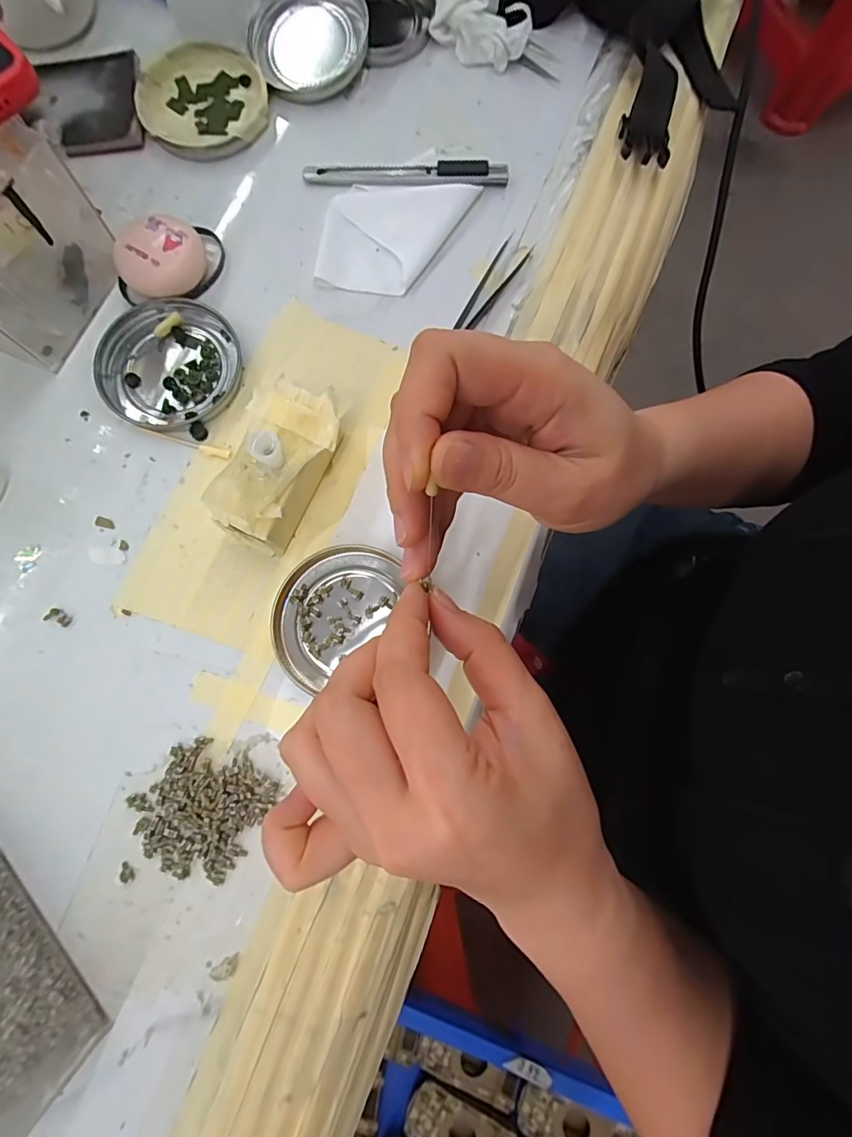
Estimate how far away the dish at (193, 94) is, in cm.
31.2
